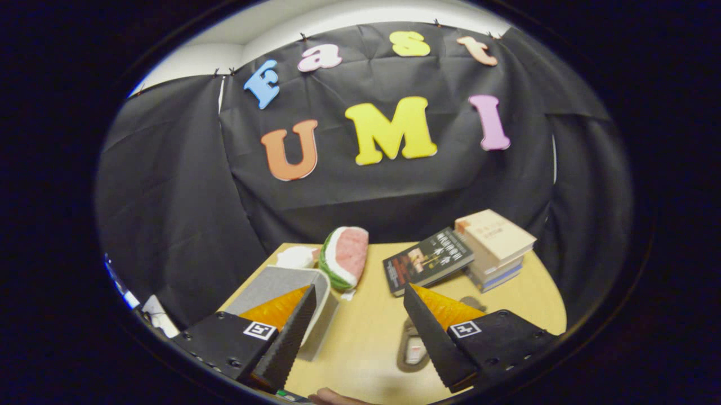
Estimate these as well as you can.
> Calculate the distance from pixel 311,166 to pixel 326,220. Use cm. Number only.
32.2
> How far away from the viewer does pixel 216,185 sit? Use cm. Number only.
82.1
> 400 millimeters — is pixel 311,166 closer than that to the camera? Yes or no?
No
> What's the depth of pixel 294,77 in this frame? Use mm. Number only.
692
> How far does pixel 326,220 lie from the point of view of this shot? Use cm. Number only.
90.5
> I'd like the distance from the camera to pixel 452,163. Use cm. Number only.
71.6
